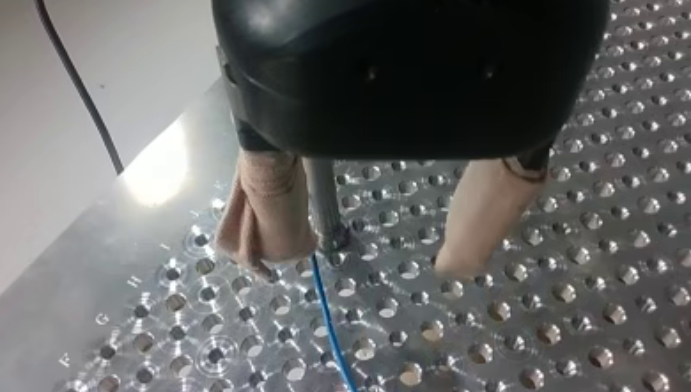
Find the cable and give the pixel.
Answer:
(332,334)

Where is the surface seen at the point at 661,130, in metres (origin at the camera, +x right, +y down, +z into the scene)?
(0.157, -0.032, 0.268)

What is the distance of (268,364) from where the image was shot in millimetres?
210

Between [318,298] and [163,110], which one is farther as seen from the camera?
[163,110]

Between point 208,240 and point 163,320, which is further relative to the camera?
point 208,240

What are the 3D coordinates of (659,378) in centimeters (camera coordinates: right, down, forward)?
(11.6, 6.7, 19.7)

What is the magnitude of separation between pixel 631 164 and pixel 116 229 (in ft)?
0.81

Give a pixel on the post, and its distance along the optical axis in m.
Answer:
[323, 201], 0.218 m

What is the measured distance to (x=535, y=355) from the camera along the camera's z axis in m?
0.20

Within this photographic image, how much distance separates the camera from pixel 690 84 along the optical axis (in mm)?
286

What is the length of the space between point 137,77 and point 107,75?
7.1 cm

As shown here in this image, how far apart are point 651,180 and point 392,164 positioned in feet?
0.39

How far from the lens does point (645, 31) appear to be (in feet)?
1.03

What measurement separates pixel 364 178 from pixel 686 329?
148 millimetres

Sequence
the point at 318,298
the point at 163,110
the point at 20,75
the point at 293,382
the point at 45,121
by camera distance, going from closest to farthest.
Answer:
the point at 293,382 → the point at 318,298 → the point at 163,110 → the point at 45,121 → the point at 20,75

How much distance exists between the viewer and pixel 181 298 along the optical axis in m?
0.23

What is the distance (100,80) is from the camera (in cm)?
120.7

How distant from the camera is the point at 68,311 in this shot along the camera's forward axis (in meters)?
0.23

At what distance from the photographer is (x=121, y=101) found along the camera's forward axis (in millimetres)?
1170
